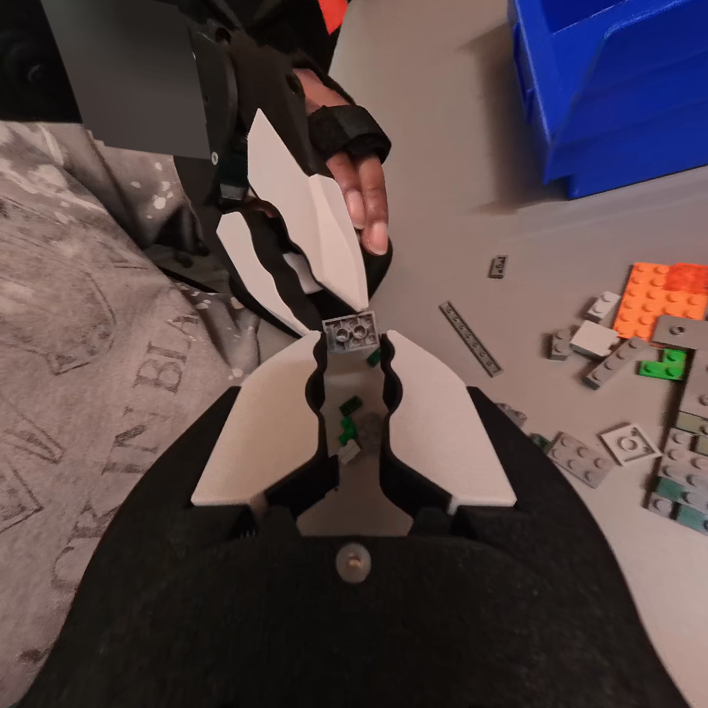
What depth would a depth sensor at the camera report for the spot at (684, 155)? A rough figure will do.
17 cm.
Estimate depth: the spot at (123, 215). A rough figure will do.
31 cm.
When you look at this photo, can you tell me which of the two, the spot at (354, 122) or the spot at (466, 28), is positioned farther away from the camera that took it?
The spot at (466, 28).
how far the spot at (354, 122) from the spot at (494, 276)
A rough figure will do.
13 cm.
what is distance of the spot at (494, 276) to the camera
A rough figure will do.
21 cm.
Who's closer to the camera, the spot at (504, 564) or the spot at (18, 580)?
The spot at (504, 564).
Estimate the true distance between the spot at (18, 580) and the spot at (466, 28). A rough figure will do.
59 cm.
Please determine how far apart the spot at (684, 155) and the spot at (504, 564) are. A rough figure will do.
25 cm.
